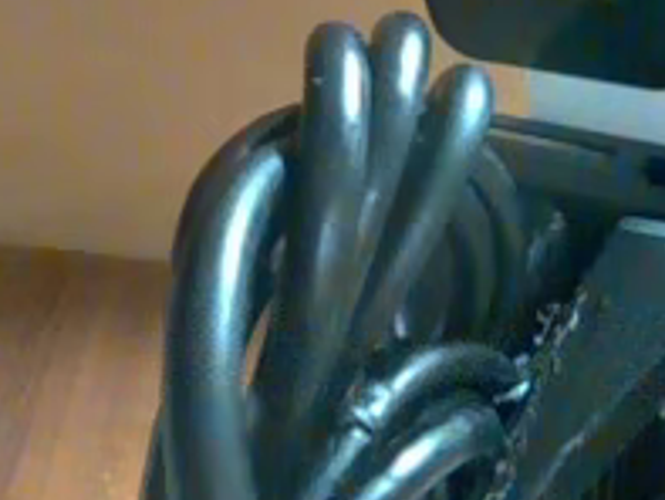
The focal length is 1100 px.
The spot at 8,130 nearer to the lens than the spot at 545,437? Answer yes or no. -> no
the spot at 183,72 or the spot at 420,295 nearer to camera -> the spot at 420,295
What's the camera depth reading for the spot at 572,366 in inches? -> 6.0 inches
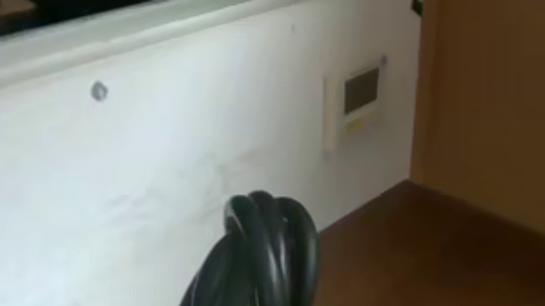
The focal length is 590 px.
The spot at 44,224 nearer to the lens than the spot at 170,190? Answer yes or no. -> yes
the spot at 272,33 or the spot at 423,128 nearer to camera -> the spot at 272,33
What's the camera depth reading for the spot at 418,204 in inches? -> 40.2 inches
